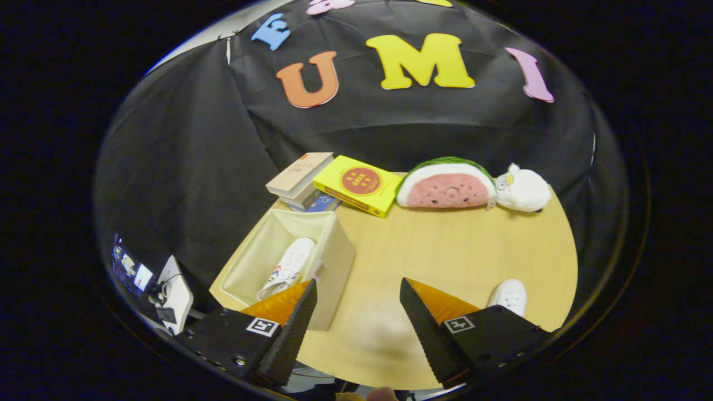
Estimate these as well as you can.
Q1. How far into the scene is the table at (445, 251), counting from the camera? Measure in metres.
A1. 0.383 metres

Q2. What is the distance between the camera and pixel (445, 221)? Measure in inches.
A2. 17.9 inches

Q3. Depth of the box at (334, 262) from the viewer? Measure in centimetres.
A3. 33.3 centimetres

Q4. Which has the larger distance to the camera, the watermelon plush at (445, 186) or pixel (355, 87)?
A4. Pixel (355, 87)

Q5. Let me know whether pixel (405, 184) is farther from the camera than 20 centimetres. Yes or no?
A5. Yes

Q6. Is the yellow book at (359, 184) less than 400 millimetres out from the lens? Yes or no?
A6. No

